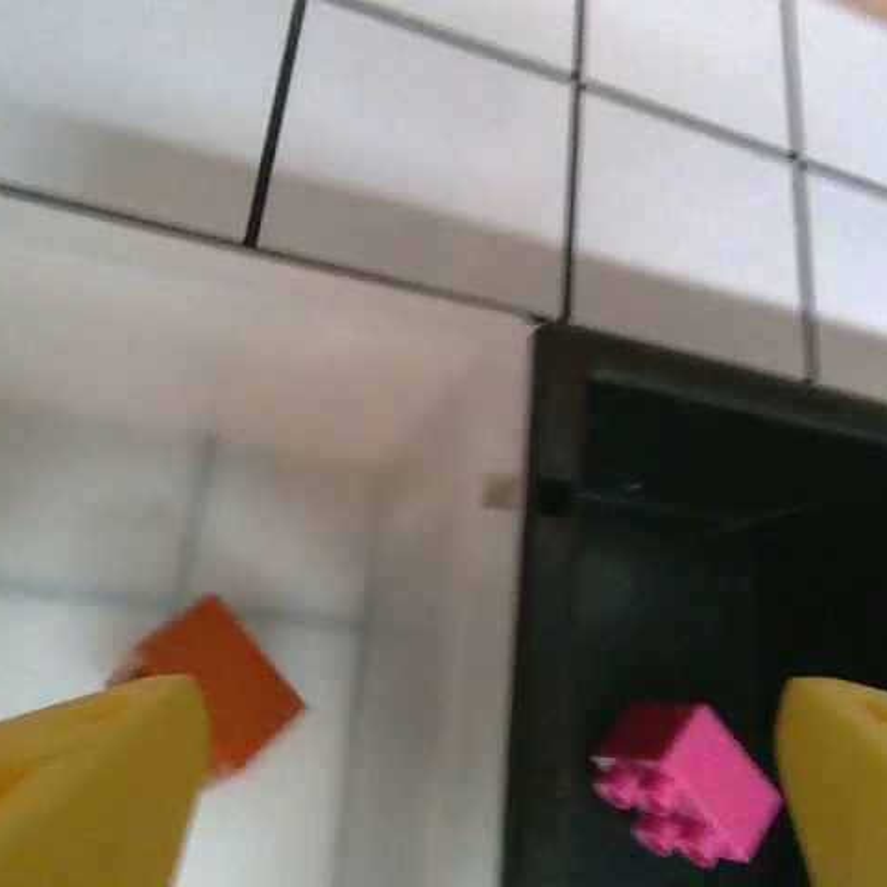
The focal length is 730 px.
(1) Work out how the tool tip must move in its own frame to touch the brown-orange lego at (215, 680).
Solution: left by 52 mm, down by 30 mm and forward by 37 mm
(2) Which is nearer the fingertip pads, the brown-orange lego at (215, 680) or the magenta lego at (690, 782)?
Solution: the brown-orange lego
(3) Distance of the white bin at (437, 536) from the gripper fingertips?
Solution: 52 mm
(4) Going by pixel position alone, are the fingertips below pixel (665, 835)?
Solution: no
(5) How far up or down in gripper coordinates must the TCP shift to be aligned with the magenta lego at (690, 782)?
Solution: down by 75 mm
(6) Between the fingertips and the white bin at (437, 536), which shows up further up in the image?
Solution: the white bin at (437, 536)
